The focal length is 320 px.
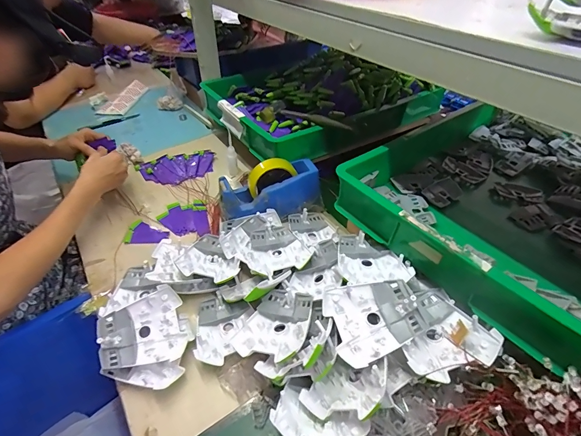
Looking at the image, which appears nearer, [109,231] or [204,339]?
[204,339]

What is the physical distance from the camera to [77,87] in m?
1.11

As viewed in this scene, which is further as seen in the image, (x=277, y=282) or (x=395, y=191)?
(x=395, y=191)

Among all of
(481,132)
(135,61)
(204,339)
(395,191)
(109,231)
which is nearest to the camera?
(204,339)

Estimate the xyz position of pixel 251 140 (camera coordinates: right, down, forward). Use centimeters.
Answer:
(-9.1, -17.7, 73.2)

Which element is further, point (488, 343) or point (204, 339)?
point (204, 339)

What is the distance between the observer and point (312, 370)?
38.0cm

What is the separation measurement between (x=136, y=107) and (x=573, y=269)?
1126 mm

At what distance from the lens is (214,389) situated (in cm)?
41.5

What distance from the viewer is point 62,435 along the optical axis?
68.6 cm

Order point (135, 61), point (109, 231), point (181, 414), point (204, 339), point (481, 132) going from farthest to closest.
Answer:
point (135, 61)
point (481, 132)
point (109, 231)
point (204, 339)
point (181, 414)

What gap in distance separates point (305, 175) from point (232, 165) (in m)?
0.22

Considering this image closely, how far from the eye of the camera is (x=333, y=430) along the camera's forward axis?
0.34 m

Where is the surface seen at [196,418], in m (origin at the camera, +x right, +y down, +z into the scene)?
(-0.116, 0.246, 0.389)

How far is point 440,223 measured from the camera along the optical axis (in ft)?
1.65

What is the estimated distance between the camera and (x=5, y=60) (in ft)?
2.11

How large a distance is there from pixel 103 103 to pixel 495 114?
3.687 feet

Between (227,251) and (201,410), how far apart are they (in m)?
0.23

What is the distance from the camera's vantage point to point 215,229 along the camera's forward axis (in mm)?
616

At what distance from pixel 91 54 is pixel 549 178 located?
87.8 cm

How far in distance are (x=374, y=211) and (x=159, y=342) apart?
1.291 feet

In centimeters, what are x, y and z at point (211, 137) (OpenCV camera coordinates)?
(-22.2, -22.7, 89.0)

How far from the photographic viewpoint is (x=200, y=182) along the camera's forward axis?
746 mm
